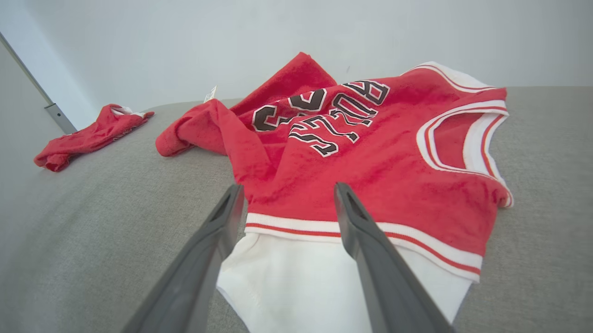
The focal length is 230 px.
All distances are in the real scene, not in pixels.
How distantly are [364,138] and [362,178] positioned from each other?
66mm

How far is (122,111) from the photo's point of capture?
456 mm

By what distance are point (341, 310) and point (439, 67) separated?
322mm

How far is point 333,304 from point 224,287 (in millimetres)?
77

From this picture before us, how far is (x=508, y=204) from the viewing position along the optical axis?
6.20 inches

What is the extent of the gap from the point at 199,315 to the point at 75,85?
53.15 inches

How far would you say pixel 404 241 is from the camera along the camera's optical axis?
0.152 meters

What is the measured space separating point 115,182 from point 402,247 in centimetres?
35.1

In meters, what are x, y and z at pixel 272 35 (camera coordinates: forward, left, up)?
(0.573, 0.061, 0.377)

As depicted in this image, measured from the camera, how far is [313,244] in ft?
0.569

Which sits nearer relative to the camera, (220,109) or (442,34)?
(220,109)

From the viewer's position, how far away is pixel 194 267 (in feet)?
0.220

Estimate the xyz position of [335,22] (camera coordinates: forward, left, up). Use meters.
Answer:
(0.513, -0.089, 0.369)

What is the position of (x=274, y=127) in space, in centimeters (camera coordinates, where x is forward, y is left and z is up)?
(29.5, 2.9, 7.3)

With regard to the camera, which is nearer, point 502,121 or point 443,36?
point 502,121

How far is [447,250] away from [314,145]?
144 mm

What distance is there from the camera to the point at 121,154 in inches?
14.11

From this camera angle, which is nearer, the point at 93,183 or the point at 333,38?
the point at 93,183

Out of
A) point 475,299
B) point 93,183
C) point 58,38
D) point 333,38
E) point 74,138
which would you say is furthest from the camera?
point 58,38

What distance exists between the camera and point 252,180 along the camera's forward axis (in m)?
0.220

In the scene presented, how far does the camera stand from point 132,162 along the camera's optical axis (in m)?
0.328

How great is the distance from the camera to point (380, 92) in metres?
0.275

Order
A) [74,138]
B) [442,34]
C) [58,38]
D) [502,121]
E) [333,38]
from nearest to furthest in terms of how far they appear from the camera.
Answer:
[502,121] → [74,138] → [442,34] → [333,38] → [58,38]
